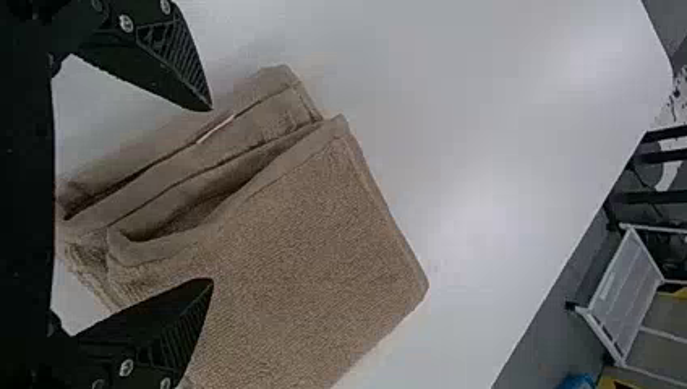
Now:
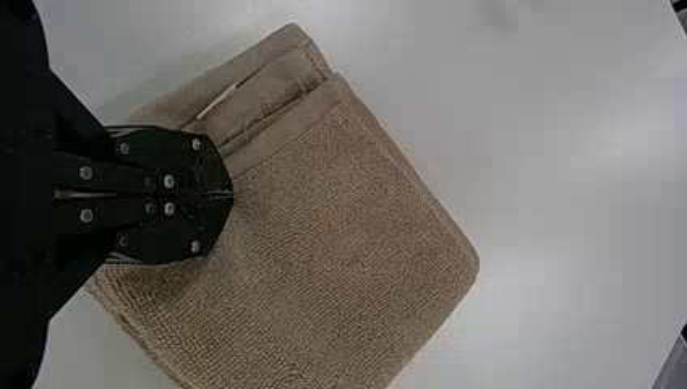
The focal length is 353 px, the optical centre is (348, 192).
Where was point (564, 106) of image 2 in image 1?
[475, 20]
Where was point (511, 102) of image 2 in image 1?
[417, 21]
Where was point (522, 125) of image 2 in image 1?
[430, 43]
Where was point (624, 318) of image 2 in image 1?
[537, 215]
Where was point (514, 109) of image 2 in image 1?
[421, 27]
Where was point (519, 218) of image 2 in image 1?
[429, 132]
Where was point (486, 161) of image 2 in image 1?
[393, 80]
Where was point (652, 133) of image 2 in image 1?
[568, 42]
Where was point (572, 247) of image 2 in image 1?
[485, 155]
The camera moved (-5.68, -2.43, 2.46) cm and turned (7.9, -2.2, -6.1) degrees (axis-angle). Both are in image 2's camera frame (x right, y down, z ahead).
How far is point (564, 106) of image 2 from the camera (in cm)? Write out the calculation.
Match in image 1: (475, 20)
Lens distortion: small
With the camera's turn undone = (475, 20) rotated by (-7.9, 2.2, 6.1) degrees = (498, 89)
Shift in x = 498 - 564 = -66 px
Pixels from centre = 498 - 348 = 150 px
Depth = (focal length * move right - pixels from centre * move ahead) / shift = (353 * (-5.68) - 150 * 2.46) / (-66) = (-2005.04 - 369) / (-66) = -2374.04 / (-66) = 36.0 cm
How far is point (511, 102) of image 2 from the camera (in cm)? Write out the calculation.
Match in image 1: (417, 21)
Lens distortion: small
With the camera's turn undone = (417, 21) rotated by (-7.9, 2.2, 6.1) degrees = (442, 85)
Shift in x = 442 - 511 = -69 px
Pixels from centre = 442 - 348 = 94 px
Depth = (focal length * move right - pixels from centre * move ahead) / shift = (353 * (-5.68) - 94 * 2.46) / (-69) = (-2005.04 - 231.24) / (-69) = -2236.28 / (-69) = 32.4 cm
